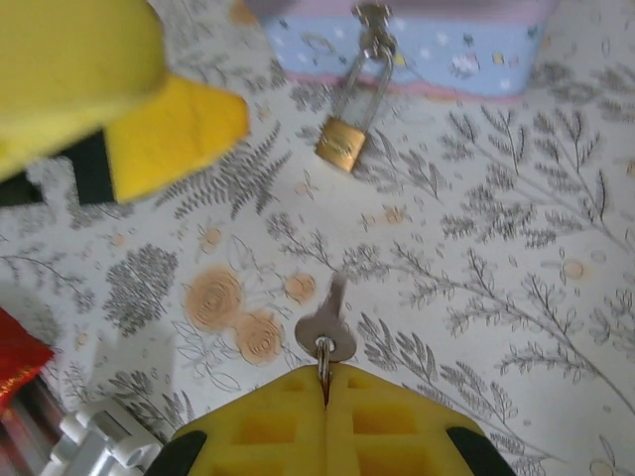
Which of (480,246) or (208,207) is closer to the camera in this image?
(480,246)

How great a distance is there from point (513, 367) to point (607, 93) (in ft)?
0.544

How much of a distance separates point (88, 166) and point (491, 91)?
0.217m

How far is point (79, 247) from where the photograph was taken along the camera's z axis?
0.291 meters

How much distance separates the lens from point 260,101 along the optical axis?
0.953 ft

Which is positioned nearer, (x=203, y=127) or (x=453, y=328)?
(x=203, y=127)

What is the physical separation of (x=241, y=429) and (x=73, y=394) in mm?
243

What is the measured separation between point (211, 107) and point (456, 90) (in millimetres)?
164

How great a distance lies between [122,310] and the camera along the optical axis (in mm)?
261

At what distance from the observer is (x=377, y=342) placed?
0.208 metres

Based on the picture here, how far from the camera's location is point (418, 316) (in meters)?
0.207

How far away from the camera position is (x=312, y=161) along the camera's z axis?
26.0 cm

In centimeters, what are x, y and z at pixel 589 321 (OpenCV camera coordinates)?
(13.0, 4.1, 18.5)

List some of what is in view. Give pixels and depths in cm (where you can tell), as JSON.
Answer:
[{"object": "key", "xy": [327, 321]}, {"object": "padlock", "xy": [339, 144], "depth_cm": 23.8}, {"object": "floral table", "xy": [516, 249], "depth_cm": 20.5}, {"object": "pale blue tin", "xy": [476, 51], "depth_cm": 20.6}]

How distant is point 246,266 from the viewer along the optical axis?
9.69 inches

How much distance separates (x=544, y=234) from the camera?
0.669ft

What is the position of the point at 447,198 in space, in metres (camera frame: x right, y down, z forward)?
(0.074, -0.023, 0.225)

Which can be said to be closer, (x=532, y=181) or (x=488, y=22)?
(x=488, y=22)
